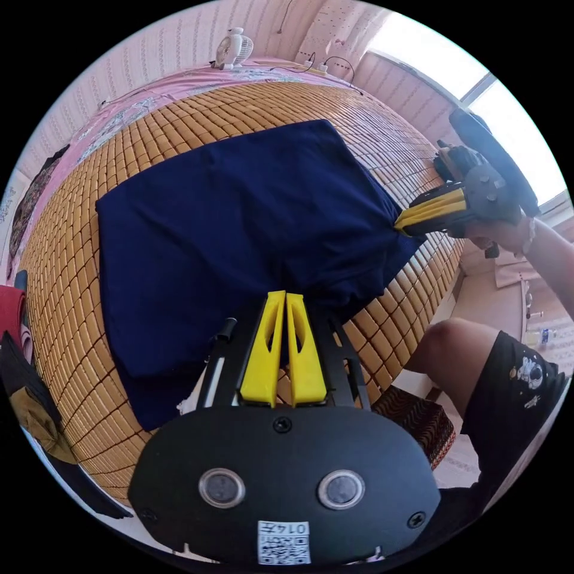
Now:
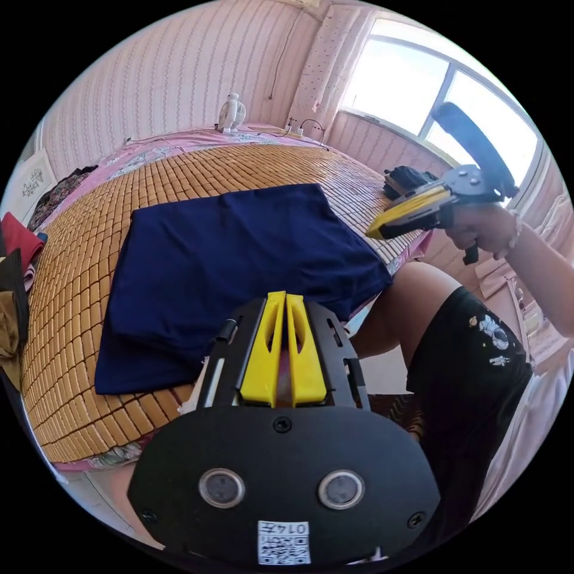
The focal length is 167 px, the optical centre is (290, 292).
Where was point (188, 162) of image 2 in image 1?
[184, 114]
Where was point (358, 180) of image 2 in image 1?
[409, 147]
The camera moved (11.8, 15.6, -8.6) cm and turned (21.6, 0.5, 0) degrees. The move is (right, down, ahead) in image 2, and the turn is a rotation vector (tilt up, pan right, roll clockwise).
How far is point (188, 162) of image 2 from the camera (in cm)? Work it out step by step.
Match in image 1: (184, 114)
Lens distortion: too large to triangulate
Depth by eye ≈ 45.0 cm
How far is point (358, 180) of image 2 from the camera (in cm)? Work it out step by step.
Match in image 1: (409, 147)
Lens distortion: too large to triangulate
Depth by eye ≈ 62.5 cm
